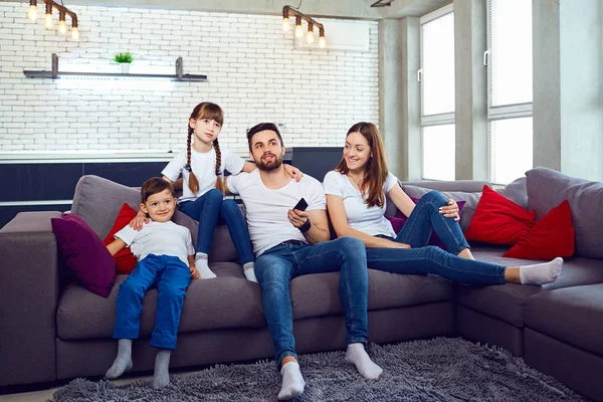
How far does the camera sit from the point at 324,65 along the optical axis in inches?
312

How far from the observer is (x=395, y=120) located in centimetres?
801

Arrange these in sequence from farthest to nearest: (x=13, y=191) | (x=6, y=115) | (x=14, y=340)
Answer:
(x=6, y=115) > (x=13, y=191) > (x=14, y=340)

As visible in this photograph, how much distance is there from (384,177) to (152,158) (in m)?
3.54

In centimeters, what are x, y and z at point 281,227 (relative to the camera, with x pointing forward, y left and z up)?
(309, 10, -14)

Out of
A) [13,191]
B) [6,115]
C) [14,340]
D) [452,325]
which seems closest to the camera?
[14,340]

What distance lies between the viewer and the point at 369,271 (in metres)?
2.95

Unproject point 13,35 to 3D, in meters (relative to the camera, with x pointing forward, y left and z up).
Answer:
(6.83, 3.29, 1.89)

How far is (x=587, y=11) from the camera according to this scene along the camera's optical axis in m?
4.74

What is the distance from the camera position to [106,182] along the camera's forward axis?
3365mm

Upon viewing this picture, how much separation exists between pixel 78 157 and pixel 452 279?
13.8 feet

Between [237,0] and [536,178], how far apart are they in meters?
4.82

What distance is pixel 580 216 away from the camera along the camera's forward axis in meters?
3.23

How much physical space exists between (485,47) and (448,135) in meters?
1.30

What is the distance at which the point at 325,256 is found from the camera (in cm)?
286

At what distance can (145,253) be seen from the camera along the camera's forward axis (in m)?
2.89

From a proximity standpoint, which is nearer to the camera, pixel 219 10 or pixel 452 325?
pixel 452 325

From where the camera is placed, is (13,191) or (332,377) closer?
(332,377)

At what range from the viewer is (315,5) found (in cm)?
755

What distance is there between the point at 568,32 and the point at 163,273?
374 cm

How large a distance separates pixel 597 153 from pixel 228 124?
4.32 meters

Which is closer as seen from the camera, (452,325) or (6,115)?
(452,325)

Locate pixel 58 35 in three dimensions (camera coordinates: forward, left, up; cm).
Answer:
(696, 282, 192)
